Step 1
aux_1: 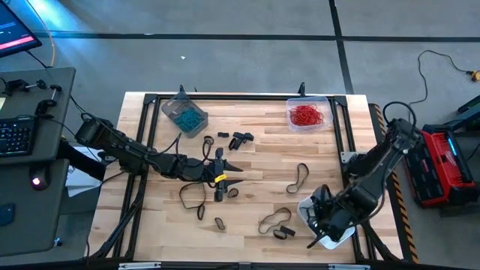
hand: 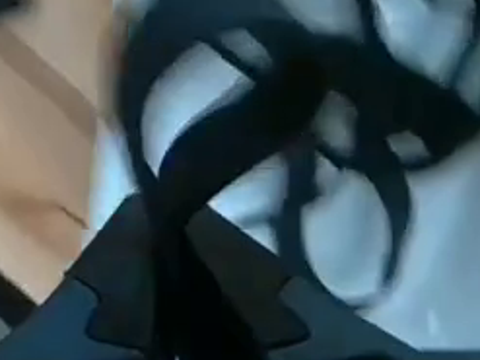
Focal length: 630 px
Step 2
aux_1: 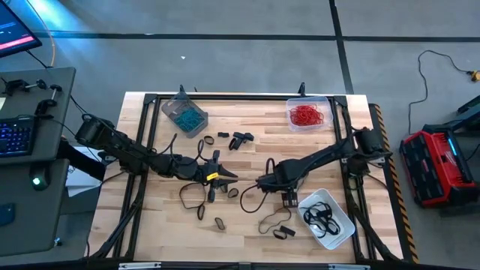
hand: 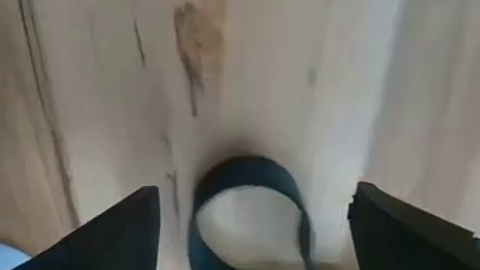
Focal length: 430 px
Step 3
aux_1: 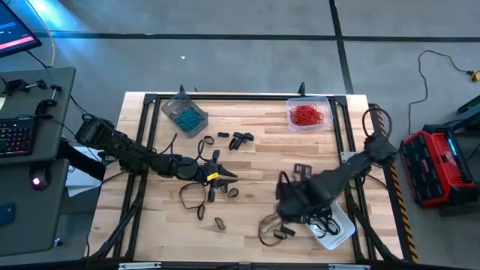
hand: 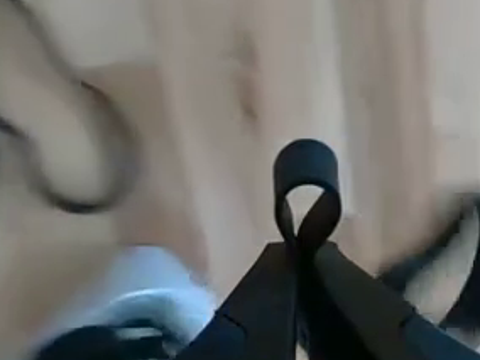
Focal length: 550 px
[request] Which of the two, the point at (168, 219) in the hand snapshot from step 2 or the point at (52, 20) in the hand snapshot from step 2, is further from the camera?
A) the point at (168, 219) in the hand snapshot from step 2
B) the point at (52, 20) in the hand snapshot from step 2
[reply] A
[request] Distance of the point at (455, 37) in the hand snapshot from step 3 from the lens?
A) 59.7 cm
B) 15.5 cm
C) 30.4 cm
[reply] C
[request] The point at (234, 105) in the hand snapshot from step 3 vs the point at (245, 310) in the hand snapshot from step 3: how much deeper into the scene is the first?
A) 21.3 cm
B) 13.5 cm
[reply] A
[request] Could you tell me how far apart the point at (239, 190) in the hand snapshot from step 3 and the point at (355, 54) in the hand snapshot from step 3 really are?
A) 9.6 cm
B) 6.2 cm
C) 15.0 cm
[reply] A
